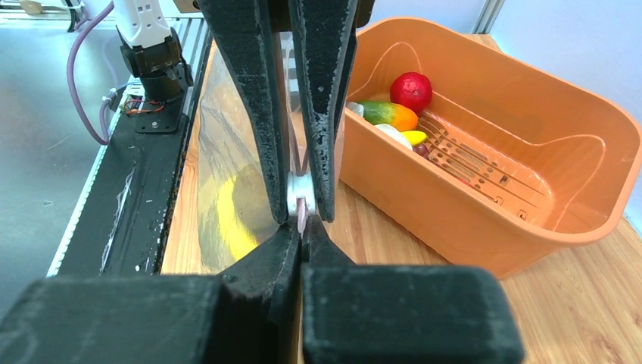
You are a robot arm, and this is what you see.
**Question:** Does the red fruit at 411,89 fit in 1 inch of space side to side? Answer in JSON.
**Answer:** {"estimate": false}

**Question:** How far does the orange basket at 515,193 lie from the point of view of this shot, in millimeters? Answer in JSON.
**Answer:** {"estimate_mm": 503}

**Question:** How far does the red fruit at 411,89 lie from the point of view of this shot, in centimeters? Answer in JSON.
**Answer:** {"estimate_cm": 53.7}

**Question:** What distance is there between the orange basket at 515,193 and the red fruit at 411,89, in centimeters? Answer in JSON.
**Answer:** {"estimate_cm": 23.3}

